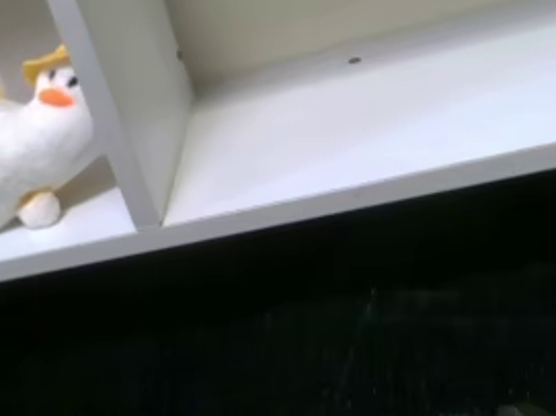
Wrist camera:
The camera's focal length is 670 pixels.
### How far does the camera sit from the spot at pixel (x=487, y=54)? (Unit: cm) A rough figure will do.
42

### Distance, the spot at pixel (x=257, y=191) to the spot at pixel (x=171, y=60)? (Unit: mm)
150

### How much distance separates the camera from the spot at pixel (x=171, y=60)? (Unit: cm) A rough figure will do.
45

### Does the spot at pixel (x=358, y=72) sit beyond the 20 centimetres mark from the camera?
yes

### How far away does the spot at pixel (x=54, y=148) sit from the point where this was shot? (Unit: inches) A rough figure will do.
14

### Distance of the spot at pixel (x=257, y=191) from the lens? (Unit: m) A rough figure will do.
0.35

